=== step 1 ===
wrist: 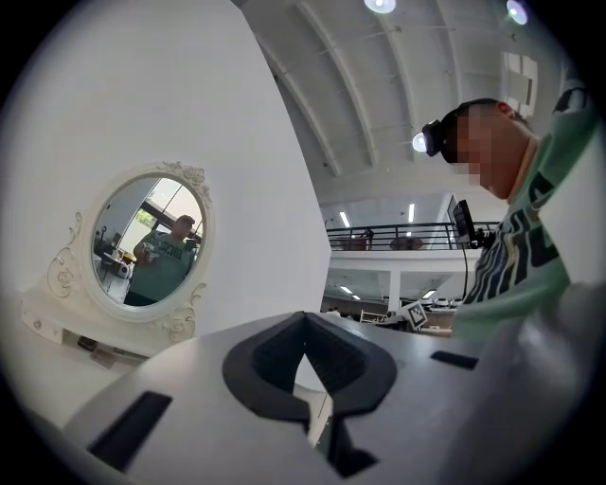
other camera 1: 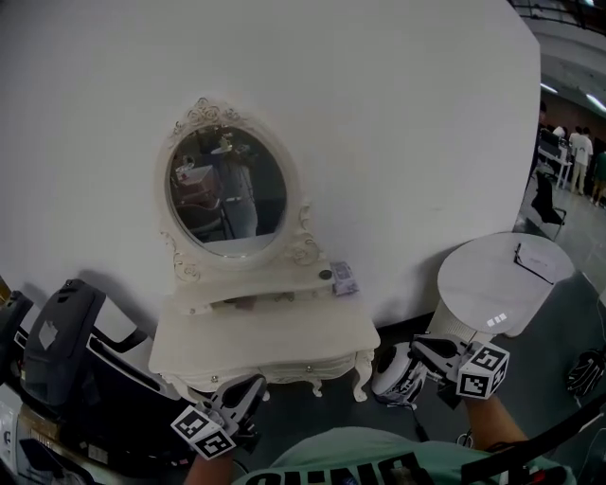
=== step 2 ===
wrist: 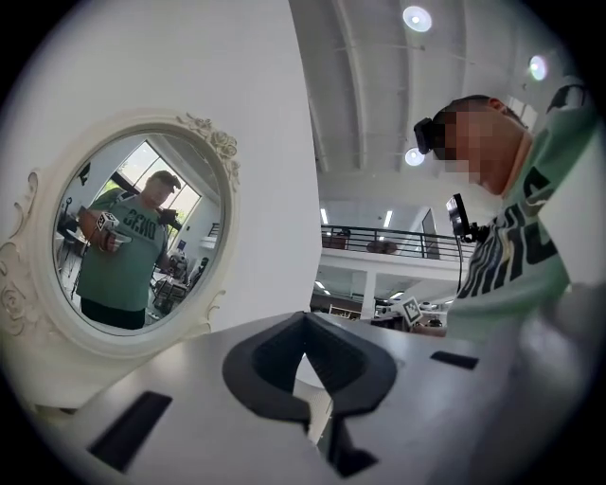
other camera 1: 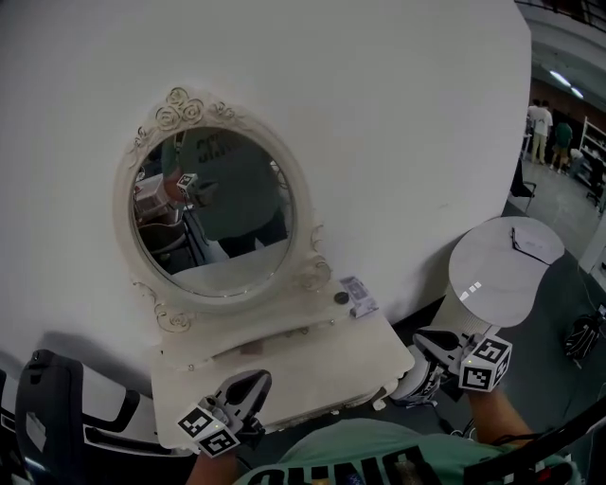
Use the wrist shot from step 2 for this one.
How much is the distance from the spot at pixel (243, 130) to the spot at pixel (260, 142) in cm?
10.9 centimeters
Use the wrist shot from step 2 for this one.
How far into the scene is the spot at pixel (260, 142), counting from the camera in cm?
56.0 centimeters
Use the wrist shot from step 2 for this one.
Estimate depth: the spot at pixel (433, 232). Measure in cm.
348.7 centimeters
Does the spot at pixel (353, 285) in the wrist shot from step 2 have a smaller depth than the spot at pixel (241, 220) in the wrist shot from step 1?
nope
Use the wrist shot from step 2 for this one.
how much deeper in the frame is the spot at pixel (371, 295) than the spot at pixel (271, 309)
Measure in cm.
209.2 centimeters
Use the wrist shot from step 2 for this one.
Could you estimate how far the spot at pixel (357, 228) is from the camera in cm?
415.2 centimeters
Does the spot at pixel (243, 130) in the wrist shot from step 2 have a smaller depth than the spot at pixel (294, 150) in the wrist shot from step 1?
yep
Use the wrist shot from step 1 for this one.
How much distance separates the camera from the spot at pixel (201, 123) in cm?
52.7 centimeters
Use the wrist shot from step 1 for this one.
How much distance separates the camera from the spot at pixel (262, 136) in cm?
89.8 centimeters
